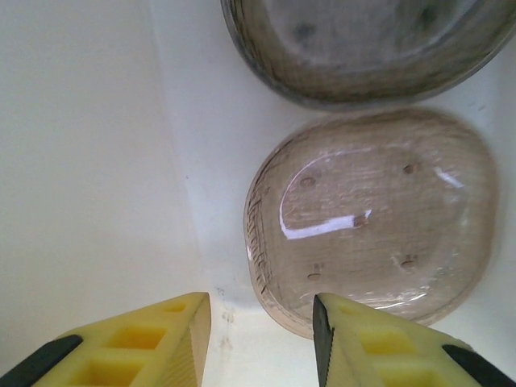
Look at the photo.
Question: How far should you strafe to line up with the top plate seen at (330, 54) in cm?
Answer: right by 3.8 cm

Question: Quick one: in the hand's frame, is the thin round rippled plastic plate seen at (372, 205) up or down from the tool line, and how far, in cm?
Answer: down by 2.4 cm

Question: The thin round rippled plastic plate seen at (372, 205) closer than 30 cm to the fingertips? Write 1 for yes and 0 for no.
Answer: 1

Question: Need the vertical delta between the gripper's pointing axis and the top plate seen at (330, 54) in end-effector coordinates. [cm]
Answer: up by 6.6 cm

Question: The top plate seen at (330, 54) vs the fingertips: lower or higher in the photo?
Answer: higher

